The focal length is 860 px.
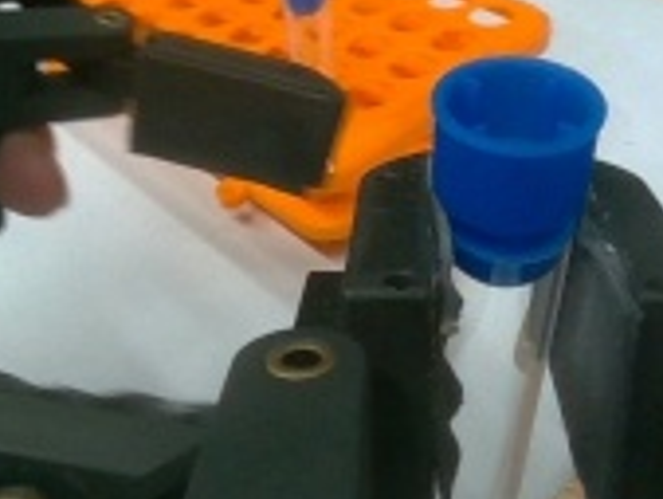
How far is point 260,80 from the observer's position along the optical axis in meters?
0.159

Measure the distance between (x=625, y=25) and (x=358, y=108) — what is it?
0.172 m

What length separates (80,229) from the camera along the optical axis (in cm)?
34.1

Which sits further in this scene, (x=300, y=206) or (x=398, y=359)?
(x=300, y=206)

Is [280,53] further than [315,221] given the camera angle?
Yes

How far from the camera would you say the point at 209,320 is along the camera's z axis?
0.299 metres

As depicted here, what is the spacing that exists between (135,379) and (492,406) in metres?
0.212

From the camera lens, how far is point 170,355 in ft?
0.952

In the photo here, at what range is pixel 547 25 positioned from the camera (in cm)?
31.5

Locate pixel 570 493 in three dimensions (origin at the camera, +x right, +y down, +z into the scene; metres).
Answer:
(0.061, 0.062, 0.217)

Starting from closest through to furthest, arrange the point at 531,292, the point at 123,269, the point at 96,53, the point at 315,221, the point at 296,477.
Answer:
1. the point at 296,477
2. the point at 531,292
3. the point at 96,53
4. the point at 315,221
5. the point at 123,269

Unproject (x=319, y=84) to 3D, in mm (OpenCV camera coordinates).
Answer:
(-2, -32, 162)

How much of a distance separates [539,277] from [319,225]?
0.220 meters

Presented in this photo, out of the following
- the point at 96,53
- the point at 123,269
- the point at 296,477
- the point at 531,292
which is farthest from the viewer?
the point at 123,269

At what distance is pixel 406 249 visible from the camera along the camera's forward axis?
76 millimetres

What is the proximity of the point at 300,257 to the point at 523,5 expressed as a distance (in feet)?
0.429

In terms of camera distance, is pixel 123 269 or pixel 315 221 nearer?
pixel 315 221

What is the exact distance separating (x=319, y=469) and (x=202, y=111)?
0.381ft

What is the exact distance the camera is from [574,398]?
86 millimetres

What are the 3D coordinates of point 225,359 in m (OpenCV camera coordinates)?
(-0.034, 0.035, 0.286)

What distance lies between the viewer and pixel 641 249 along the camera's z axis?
0.249 ft

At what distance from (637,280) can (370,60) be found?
0.250m

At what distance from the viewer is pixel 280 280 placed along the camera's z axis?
306mm
